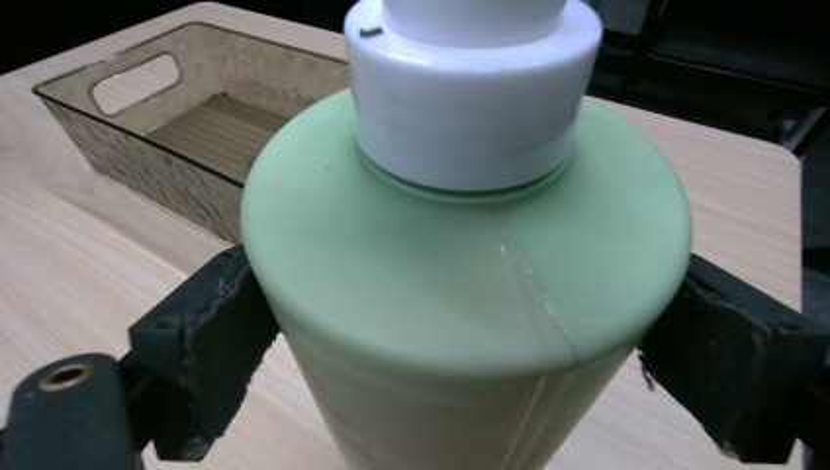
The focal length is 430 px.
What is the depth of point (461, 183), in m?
0.061
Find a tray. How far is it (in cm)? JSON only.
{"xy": [171, 112], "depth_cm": 42.2}
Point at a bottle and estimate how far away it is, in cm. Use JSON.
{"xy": [468, 226], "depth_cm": 6.2}
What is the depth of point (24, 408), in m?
0.053
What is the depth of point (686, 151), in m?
0.387
